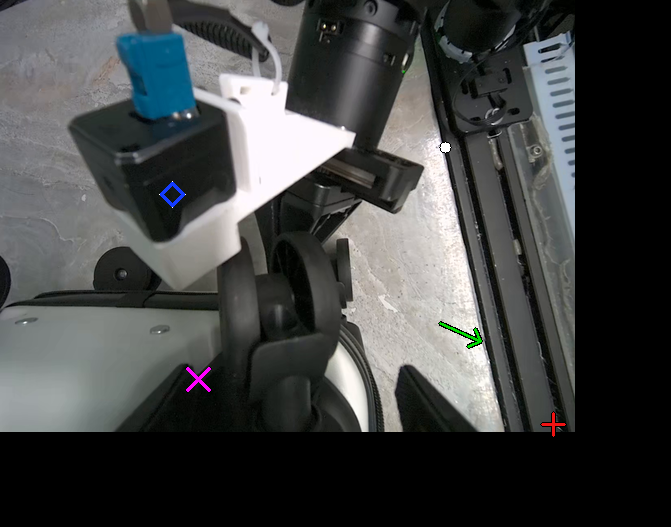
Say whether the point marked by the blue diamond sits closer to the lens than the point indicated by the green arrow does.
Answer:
yes
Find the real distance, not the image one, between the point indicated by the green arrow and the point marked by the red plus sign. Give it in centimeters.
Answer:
8.5 cm
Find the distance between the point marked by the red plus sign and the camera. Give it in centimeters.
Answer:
24.0 cm
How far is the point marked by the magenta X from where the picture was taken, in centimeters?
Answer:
11.8 cm
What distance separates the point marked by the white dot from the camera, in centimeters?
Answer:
28.0 cm
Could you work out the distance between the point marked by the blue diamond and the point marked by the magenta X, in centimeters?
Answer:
8.4 cm
